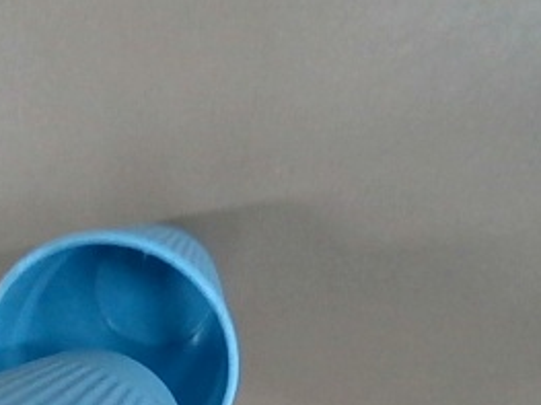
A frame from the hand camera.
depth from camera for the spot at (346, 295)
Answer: 13.8 inches
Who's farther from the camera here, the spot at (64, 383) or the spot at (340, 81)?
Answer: the spot at (340, 81)
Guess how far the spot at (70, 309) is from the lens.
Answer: 12.7 inches
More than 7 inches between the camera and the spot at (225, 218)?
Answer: yes
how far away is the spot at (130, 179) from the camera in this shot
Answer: 13.6 inches
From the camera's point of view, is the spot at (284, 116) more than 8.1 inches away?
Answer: yes
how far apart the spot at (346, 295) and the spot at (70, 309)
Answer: 4.7 inches
